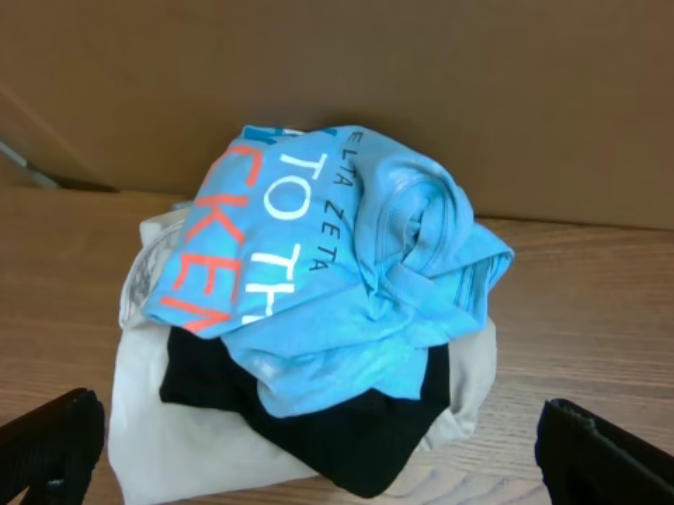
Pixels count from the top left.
In this picture, how far from the camera is the sky-blue T-shirt near (336, 239)?
Approx. 319 millimeters.
Which one is less deep in the scene, the cardboard wall near (434, 70) or the cream garment near (160, 435)?
The cardboard wall.
For this image, determine the depth of the black garment near (350, 442).
Approx. 324 millimeters.
What is the Euclidean distance between the cardboard wall near (434, 70) and the cream garment near (160, 435)?
Approx. 328 millimeters.
Tell me how far into the scene pixel (289, 392) sits, measured from the camera.
Approx. 292 millimeters.
Please verify whether the lens is less than 220 millimeters from pixel (438, 272). Return a boolean.
False
i need the depth for pixel (575, 371)
Approx. 437 millimeters.
Is it the case that pixel (212, 328) is closer to the camera than pixel (330, 129)? Return a boolean.
True
